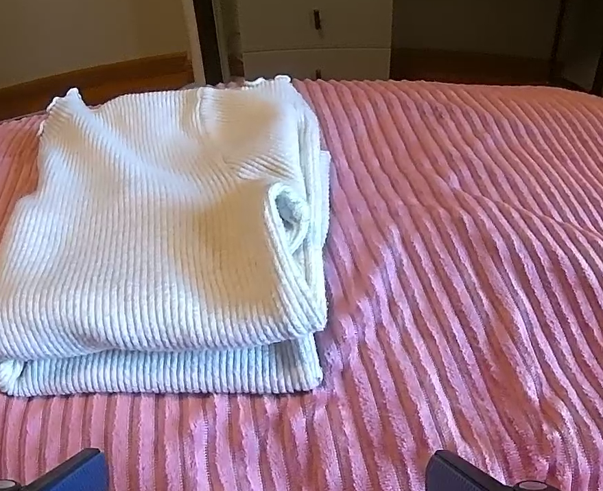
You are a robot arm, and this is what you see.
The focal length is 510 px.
**Question:** which of the spot at (550, 426) and the pink blanket at (533, 297) does the camera see from farther away
**Answer:** The pink blanket at (533, 297).

**Question:** Which lies at the greater depth: the spot at (46, 200) or the spot at (477, 191)?
**Answer:** The spot at (477, 191).

**Question:** Need depth of the spot at (393, 62) from the camera. Measure in centimetres. Roughly is fine. Say it as you would aloud.
**Answer:** One hundred seventy-two centimetres.

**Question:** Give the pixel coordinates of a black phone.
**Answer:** No black phone in this image.

